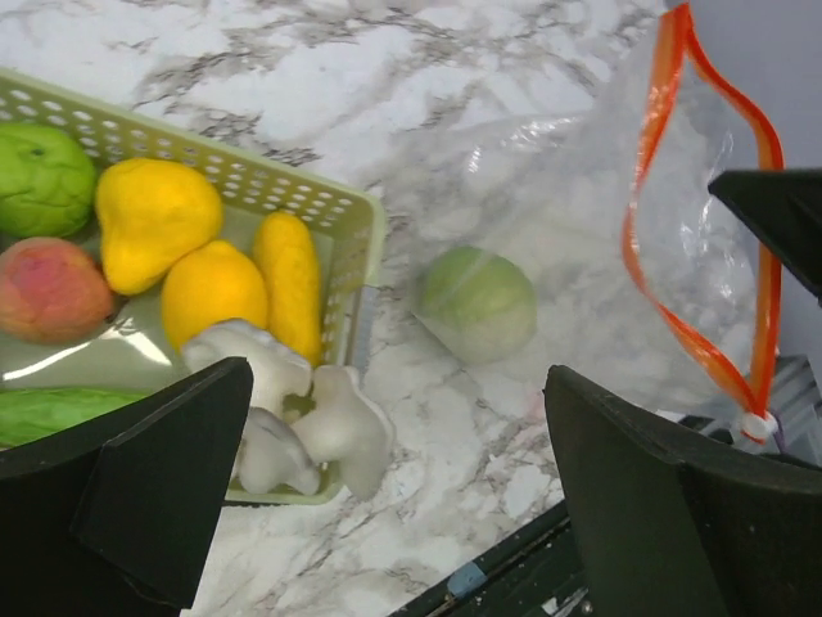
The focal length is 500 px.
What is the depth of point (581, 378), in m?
0.13
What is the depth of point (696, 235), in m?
0.64
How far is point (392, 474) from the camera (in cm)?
42.0
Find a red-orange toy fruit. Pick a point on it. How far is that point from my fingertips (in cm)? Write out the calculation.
Where the fingertips would meet: at (392, 378), depth ≈ 14.9 cm
Red-orange toy fruit: at (55, 295), depth ≈ 27.9 cm
Forward = object depth - fingertip depth = 27.9 - 14.9 = 13.0 cm
Right of the fingertips ≈ -19.5 cm
Down from the fingertips ≈ -3.0 cm
Straight-line distance = sqrt(forward^2 + right^2 + down^2) = sqrt(13.0^2 + (-19.5)^2 + (-3.0)^2) = 23.6 cm
